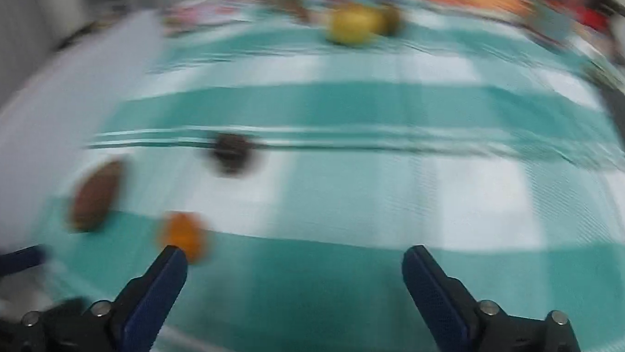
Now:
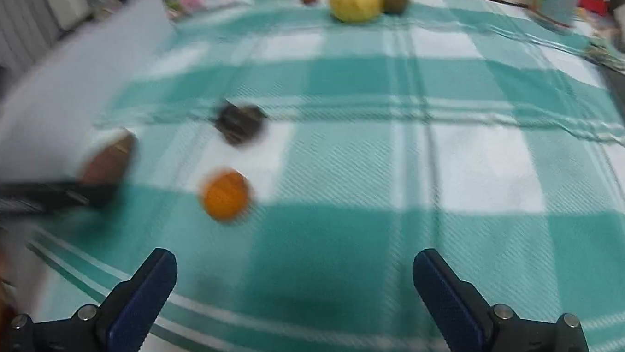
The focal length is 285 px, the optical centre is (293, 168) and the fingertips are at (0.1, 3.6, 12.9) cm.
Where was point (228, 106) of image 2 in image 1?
[222, 132]
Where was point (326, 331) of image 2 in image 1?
out of view
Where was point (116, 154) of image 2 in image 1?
[107, 178]
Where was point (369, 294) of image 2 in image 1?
[360, 332]
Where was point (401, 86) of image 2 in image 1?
[398, 114]
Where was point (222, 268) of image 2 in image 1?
[216, 303]
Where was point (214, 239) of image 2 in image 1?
[206, 272]
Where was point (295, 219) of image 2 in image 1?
[288, 255]
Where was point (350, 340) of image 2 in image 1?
out of view
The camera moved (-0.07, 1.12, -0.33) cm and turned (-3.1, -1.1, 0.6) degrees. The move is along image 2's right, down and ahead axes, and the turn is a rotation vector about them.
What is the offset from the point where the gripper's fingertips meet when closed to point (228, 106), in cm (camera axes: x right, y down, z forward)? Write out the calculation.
In image 1: (222, 132)
Lens distortion: too large to triangulate
Depth ≈ 20.2 cm
Right of the camera ≈ -4.8 cm
Down from the camera ≈ -4.6 cm
Offset = (right, down, depth) - fingertips = (-4.8, -4.6, 20.2) - (0.1, 3.6, 12.9) = (-4.9, -8.2, 7.3) cm
Would the fingertips close on that exact spot? no
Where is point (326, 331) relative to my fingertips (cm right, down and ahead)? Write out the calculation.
In image 1: out of view, so can't triangulate
Depth ≈ 11.7 cm
Right of the camera ≈ 1.5 cm
Down from the camera ≈ 7.6 cm
Offset = (right, down, depth) - fingertips = (1.5, 7.6, 11.7) - (0.1, 3.6, 12.9) = (1.4, 4.0, -1.2) cm
Would the fingertips close on that exact spot? no
